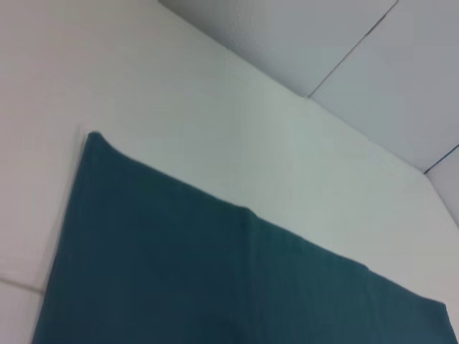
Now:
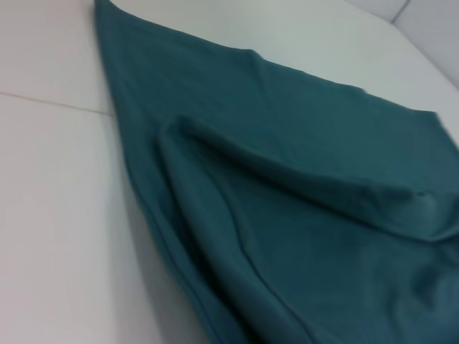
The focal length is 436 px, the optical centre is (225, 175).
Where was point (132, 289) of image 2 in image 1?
out of view
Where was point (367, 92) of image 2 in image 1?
[370, 270]
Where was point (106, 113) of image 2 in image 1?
[38, 290]
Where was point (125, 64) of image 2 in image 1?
[89, 221]
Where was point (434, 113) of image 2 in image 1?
[443, 305]
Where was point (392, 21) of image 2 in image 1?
[425, 172]
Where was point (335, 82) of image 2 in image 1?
[335, 253]
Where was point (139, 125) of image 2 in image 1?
[68, 309]
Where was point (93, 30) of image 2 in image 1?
[73, 173]
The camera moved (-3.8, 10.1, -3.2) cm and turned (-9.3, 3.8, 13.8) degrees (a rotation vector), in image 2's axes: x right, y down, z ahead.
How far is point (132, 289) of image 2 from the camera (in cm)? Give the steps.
In image 1: out of view, so can't triangulate
Estimated depth ≈ 22.6 cm
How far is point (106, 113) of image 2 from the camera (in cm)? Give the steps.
In image 1: (38, 290)
Lens distortion: small
Corrected for the turn = (38, 290) rotated by (9.3, -3.8, -13.8) degrees = (35, 263)
Parallax in y = 263 − 113 = 150 px
Pixels from centre = 263 − 175 = 88 px
Depth = (focal length × move down − pixels from centre × move ahead) / parallax = (436 × 10.1 − 88 × (-3.2)) / 150 = (4403.6 − (-281.6)) / 150 = 4685.2 / 150 = 31.2 cm
